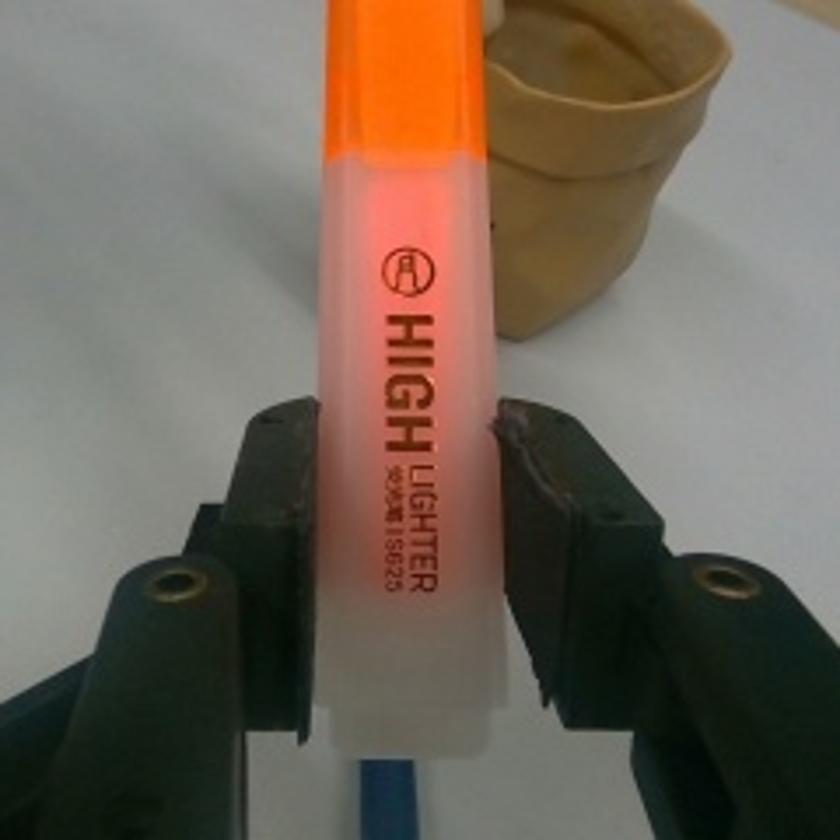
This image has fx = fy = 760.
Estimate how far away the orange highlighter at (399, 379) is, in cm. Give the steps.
True size ≈ 2.1 cm
Endpoints: (320, 379), (495, 379)
Apparent size = 495 - 320 = 175 px
Depth = focal length * true size / apparent size = 760 * 2.1 / 175 = 9.1 cm
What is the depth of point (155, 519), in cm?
18.3
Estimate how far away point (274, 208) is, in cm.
24.9
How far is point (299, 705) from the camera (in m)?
0.075
